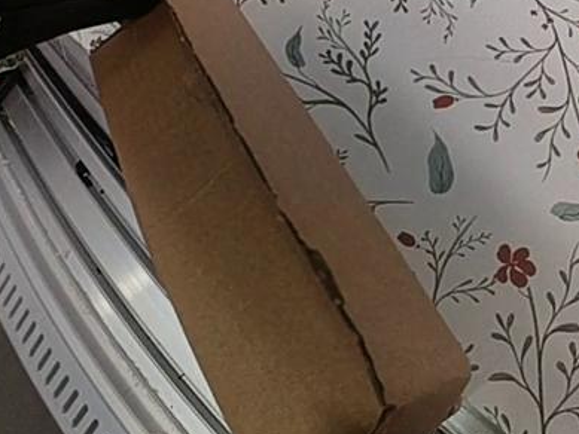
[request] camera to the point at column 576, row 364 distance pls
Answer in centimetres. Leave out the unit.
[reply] 17.9
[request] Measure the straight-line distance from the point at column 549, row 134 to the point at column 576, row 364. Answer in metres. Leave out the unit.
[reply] 0.105
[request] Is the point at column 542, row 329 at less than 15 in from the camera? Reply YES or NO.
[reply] YES
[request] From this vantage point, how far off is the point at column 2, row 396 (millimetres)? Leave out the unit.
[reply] 285
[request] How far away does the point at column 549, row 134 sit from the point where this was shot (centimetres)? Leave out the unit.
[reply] 20.9
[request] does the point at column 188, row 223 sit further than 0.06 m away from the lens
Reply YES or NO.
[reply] YES
